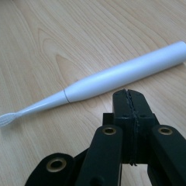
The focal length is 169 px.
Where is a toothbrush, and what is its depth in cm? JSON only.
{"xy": [111, 79], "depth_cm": 18.7}
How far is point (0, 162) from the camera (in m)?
0.170
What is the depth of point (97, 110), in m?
0.189
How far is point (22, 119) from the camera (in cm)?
19.2
